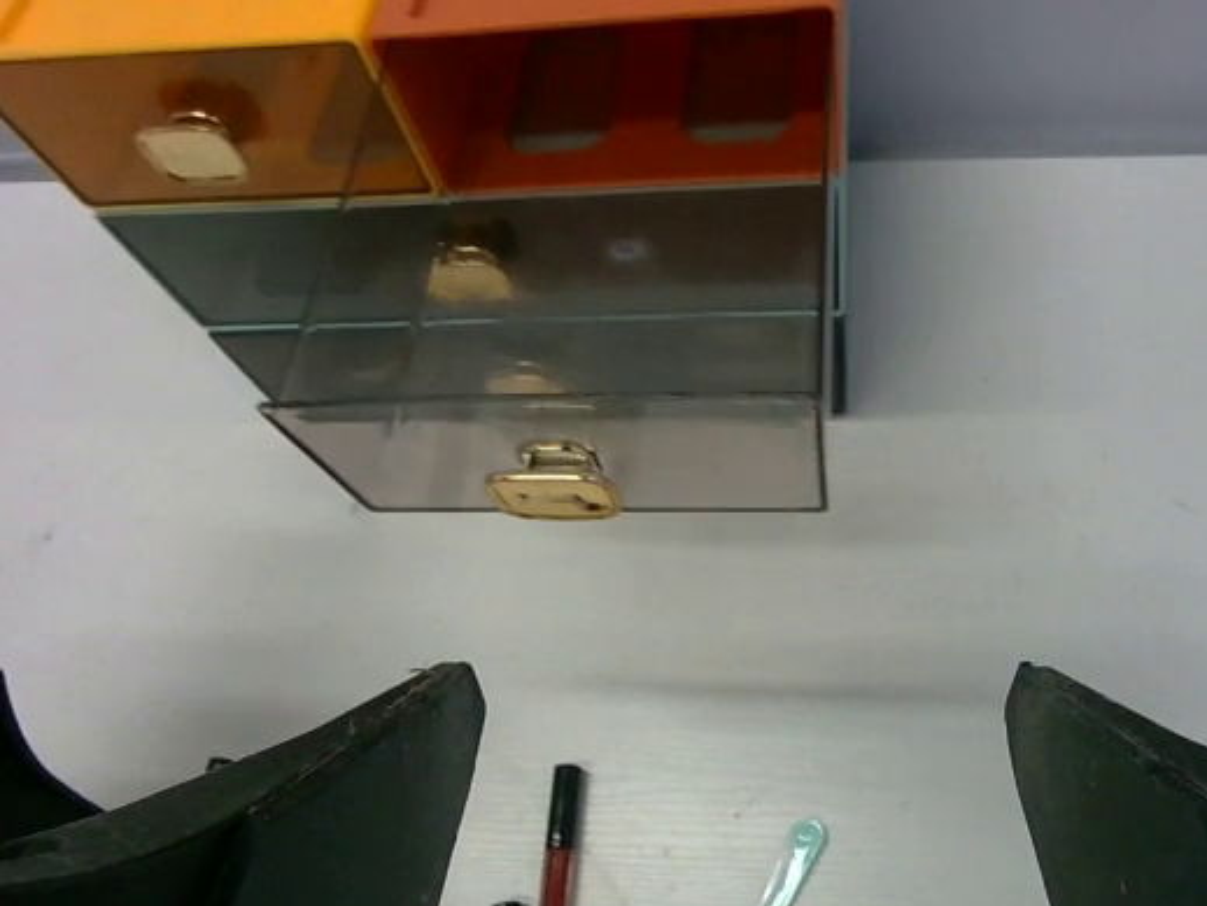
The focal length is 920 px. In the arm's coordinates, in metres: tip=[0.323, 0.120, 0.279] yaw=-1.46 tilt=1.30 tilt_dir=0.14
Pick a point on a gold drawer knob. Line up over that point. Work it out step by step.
Gold drawer knob: pixel (562, 483)
Spot straight below the gripper: (817, 877)
Offset right in the picture ≈ -0.061 m
Offset up in the picture ≈ 0.086 m
Picture right, in the arm's axes = (cos(yaw), sin(yaw)) = (cos(-1.46), sin(-1.46)) = (0.111, -0.994)
Picture up, in the arm's axes = (-sin(yaw), cos(yaw)) = (0.994, 0.111)
Move = offset right × picture right + offset up × picture up = -0.061 × (0.111, -0.994) + 0.086 × (0.994, 0.111) = (0.079, 0.070) m
New position = tip + move = (0.323, 0.120) + (0.079, 0.070) = (0.402, 0.190) m
Distance to move = √(0.079² + 0.070²) = 0.106 m
Lined up before moving (within 0.02 m)? 0.106 ≥ 0.02, so no
